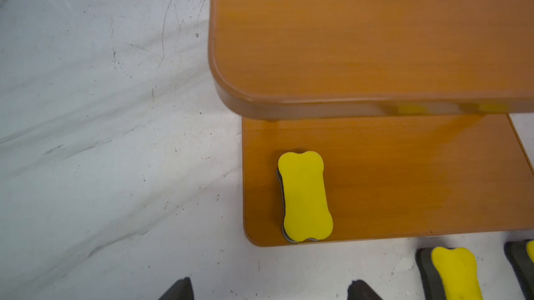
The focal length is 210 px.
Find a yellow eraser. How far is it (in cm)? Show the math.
Position in the image: (308, 219)
Edges: (300, 153), (309, 238)
Size in the image = sqrt((309 - 300)^2 + (238 - 153)^2) = 85 px
Actual size: about 6.8 cm
Depth = focal length * actual size / size in the image = 210 * 6.8 / 85 = 16.8 cm
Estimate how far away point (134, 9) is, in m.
0.268
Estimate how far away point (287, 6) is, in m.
0.079
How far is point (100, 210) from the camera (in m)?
0.191
